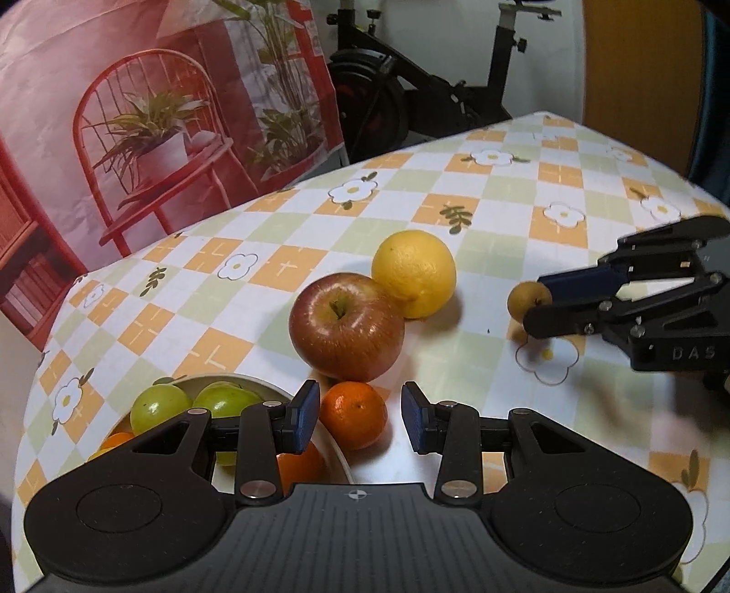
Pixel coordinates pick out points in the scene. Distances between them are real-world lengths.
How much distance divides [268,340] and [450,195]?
0.747ft

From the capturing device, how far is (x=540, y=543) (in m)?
0.041

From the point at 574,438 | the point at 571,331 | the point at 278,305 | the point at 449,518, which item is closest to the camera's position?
the point at 449,518

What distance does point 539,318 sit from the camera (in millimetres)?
161

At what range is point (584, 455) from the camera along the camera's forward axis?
62 millimetres

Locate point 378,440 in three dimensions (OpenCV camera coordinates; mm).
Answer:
(12, 74, 179)

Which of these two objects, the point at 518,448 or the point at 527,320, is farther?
the point at 527,320

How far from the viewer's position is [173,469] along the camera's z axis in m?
0.061

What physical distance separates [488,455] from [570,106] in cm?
144.0

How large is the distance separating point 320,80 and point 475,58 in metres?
0.628

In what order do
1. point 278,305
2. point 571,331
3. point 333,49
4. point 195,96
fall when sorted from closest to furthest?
point 571,331 < point 278,305 < point 195,96 < point 333,49

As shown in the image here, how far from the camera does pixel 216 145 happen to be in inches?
31.13

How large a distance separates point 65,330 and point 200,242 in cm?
23.1

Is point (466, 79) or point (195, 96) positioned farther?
point (466, 79)

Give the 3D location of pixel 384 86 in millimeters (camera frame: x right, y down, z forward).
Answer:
(97, -814, 1067)

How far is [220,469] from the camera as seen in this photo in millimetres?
173

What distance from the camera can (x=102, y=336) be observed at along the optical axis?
0.981ft

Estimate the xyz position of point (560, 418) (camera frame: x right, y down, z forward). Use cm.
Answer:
(11.4, 6.2, 16.1)

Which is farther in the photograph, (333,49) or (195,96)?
(333,49)

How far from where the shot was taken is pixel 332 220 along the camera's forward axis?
33.9 centimetres

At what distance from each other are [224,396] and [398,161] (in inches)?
14.04

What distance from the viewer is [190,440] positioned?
0.076 meters

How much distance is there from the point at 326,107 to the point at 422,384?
47.03 inches
